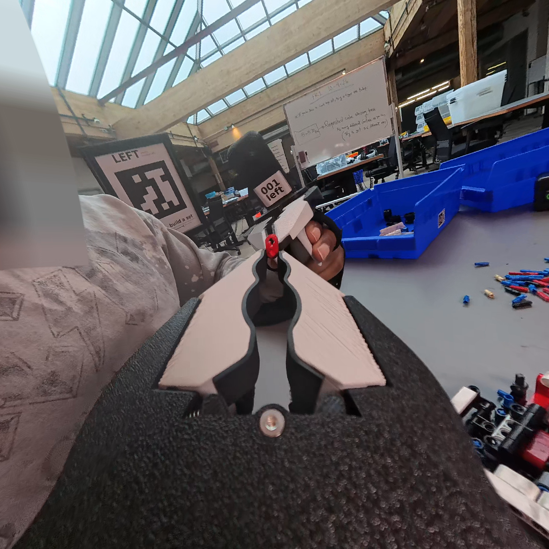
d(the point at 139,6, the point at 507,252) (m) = 7.521
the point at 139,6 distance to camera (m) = 4.638
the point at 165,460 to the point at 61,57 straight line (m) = 6.961
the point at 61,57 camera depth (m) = 4.211
